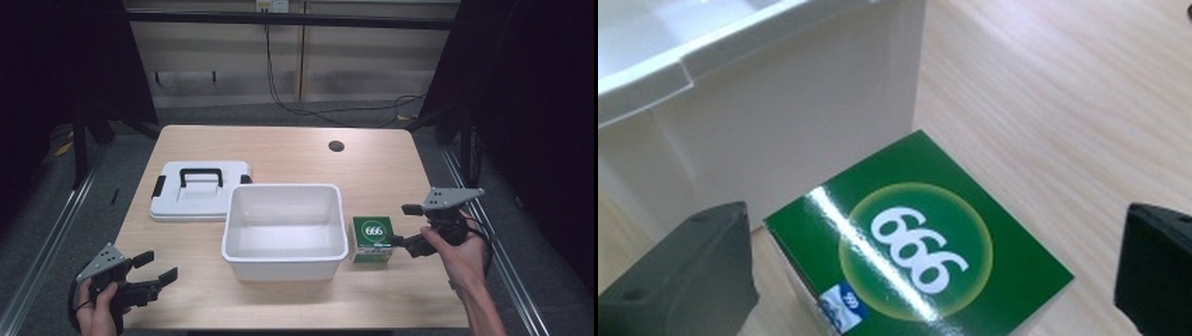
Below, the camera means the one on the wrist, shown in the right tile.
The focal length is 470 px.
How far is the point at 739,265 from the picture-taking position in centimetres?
9.0

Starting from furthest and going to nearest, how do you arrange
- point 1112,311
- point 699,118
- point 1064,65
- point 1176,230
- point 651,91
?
point 1064,65 > point 1112,311 > point 699,118 > point 651,91 > point 1176,230

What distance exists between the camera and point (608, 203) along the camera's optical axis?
0.267m

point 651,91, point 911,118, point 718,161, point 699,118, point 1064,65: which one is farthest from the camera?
point 1064,65

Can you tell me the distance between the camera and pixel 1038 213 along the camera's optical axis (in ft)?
0.876

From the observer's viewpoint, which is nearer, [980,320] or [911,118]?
[980,320]

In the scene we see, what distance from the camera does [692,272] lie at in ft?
0.237

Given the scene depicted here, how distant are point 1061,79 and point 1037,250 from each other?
0.198 metres

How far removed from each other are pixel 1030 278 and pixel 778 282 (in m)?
0.136

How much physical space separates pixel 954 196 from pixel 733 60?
93 millimetres

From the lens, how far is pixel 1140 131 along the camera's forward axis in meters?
0.303

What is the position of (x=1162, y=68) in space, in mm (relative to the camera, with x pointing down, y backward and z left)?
(-70, -338, -190)

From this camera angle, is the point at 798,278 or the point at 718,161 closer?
the point at 798,278

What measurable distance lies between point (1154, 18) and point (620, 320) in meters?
0.411

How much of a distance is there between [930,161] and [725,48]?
0.086 meters

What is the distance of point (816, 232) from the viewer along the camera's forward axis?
169 millimetres

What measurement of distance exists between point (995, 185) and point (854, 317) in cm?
15.1

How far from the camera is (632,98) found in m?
0.145

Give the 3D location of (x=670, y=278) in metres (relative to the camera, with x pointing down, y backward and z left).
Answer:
(0.016, -0.069, 0.033)

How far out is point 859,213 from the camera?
0.174m

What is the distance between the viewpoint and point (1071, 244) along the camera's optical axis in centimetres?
25.6

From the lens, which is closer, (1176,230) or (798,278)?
(1176,230)

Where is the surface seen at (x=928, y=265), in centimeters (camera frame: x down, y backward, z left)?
(3.4, -16.2, -1.2)
